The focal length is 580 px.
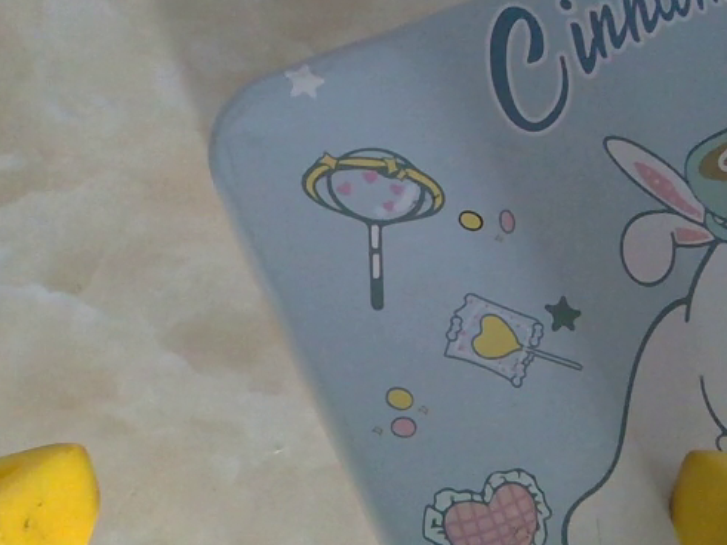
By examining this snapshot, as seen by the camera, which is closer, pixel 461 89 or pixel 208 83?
pixel 461 89

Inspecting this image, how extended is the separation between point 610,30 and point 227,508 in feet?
0.46

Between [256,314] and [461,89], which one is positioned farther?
[256,314]

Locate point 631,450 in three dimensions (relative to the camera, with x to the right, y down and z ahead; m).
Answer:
(0.043, 0.029, 0.093)

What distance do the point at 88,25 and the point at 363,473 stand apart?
0.499ft

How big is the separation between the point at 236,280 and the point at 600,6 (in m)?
0.11

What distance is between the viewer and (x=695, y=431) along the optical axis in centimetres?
9.5

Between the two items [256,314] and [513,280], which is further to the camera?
[256,314]

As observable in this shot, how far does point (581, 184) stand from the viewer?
98 millimetres

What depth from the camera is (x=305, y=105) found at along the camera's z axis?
94mm

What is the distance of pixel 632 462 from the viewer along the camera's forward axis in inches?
3.63

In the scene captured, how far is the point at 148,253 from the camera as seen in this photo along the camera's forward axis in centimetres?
15.9

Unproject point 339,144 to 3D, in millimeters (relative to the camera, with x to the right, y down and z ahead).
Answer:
(-4, -21, 94)

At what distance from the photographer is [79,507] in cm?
9.2

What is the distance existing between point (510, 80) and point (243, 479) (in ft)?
0.38

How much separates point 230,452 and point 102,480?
0.03 m

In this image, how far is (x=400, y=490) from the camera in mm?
86

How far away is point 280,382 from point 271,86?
3.47 inches

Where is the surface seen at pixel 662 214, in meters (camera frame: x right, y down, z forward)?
(0.052, -0.010, 0.099)

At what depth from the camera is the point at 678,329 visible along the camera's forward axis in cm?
9.7

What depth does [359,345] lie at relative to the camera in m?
0.09
